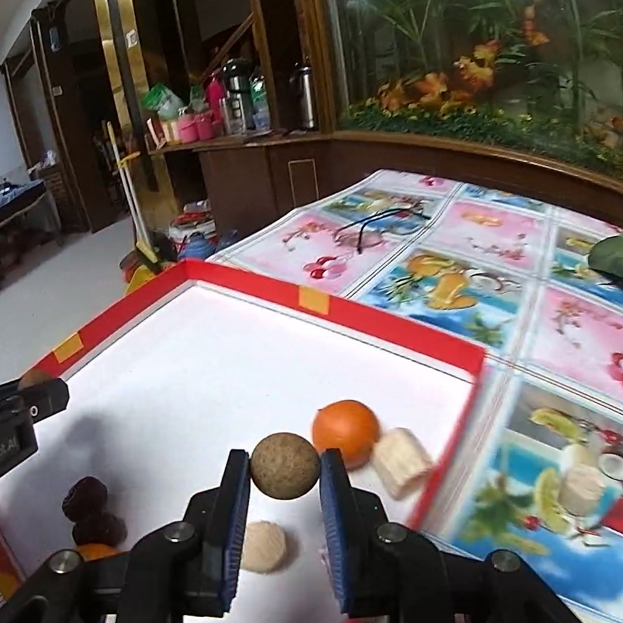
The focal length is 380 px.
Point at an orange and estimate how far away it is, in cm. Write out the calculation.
Pixel: (346, 426)
Edges: (315, 416), (373, 445)
Apparent size = √((373 - 315)² + (445 - 416)²) = 65 px
Actual size ≈ 3.1 cm
Depth = focal length × actual size / apparent size = 380 × 3.1 / 65 = 18.1 cm
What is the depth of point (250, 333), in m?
0.277
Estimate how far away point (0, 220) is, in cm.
252.7
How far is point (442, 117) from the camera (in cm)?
97.5
